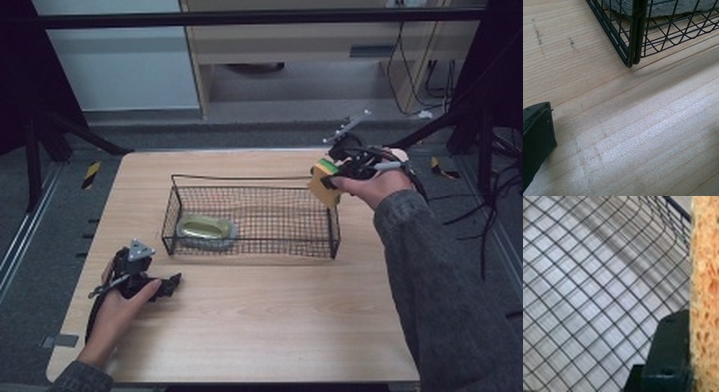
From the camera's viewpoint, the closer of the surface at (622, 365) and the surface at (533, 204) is the surface at (622, 365).
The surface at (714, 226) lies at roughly 0.082 m from the camera.
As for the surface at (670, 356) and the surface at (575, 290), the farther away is the surface at (575, 290).
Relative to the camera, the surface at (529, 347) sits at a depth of 0.295 m.
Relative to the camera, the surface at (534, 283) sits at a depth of 0.313 m.
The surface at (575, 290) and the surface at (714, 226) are 0.231 m apart.
